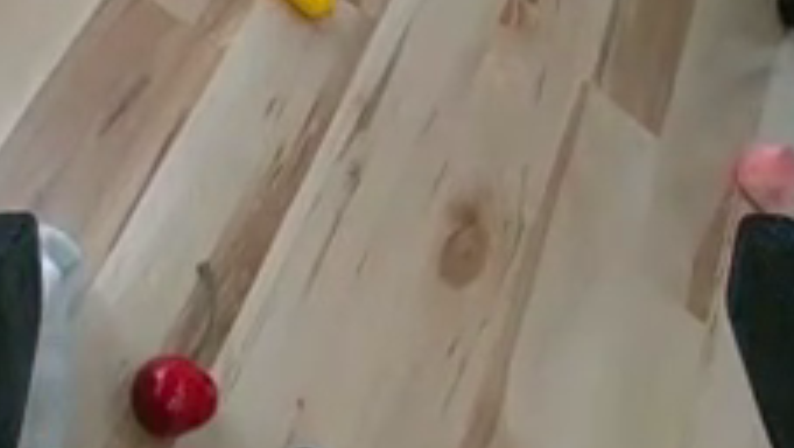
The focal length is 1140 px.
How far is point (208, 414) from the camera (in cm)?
31.7
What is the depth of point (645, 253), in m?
0.445
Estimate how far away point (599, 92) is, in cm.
46.5
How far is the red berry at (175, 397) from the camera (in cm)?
31.4
